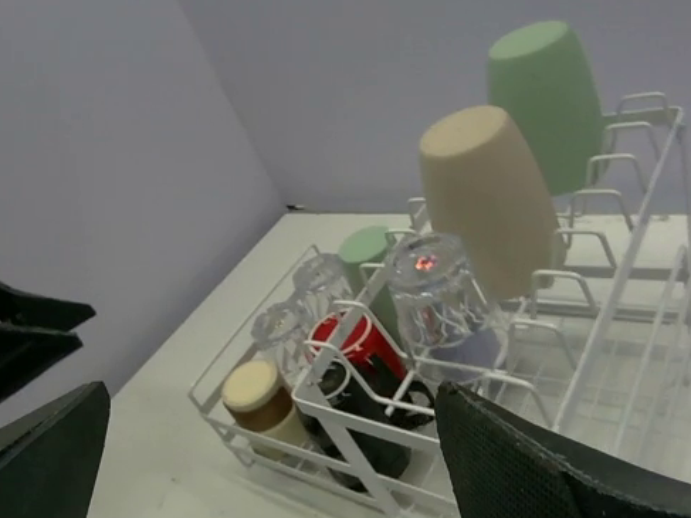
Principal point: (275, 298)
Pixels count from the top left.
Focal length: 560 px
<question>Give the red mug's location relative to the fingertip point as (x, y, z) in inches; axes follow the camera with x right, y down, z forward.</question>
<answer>[3.4, 0.9, 14.9]</answer>
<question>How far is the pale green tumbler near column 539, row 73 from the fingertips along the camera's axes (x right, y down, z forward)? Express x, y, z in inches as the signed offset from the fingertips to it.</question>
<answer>[6.7, -6.4, 8.1]</answer>
